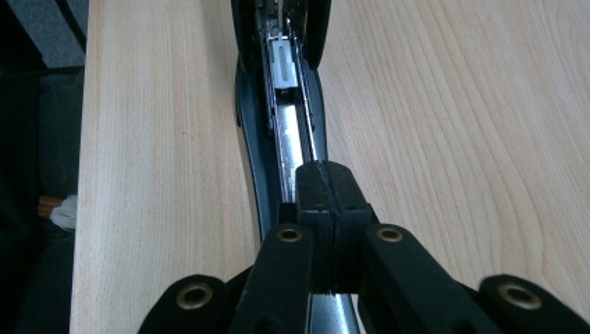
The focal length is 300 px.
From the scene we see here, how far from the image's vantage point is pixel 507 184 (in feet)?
0.620

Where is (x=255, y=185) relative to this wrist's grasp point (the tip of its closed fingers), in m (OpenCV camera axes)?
(-0.029, 0.003, 0.046)

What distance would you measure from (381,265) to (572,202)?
7.91 inches

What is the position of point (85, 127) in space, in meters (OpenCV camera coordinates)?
(-0.123, -0.023, 0.176)

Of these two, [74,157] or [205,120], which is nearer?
[205,120]

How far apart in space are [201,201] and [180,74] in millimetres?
86

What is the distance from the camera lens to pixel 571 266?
0.572 ft

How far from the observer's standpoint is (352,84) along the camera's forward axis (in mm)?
205

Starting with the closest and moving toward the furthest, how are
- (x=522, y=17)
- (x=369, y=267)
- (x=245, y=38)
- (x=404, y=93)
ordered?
1. (x=369, y=267)
2. (x=245, y=38)
3. (x=404, y=93)
4. (x=522, y=17)

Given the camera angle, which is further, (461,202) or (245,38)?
(461,202)

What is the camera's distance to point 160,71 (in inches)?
7.65

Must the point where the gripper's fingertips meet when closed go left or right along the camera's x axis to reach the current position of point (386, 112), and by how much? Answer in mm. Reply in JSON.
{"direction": "right", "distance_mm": 52}

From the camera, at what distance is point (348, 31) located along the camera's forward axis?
220mm

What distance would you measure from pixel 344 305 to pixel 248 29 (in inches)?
5.42

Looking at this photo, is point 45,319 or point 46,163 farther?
point 46,163

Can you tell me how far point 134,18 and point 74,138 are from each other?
0.116m

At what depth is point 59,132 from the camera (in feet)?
0.823

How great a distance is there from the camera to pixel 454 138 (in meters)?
0.197

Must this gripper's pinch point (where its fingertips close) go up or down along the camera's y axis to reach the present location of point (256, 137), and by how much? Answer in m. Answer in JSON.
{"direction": "up", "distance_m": 0.023}

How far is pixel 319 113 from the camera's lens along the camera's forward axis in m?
0.172

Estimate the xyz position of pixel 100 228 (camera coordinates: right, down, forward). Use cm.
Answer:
(-10.2, 3.3, 15.8)

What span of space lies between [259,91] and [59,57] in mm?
1047

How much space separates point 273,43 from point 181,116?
2.85 inches

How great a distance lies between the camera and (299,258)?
61 mm

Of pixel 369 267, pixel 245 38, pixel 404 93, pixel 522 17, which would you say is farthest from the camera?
pixel 522 17

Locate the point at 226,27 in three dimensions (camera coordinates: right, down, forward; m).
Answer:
(-0.048, -0.098, 0.211)

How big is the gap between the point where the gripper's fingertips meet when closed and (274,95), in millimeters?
59
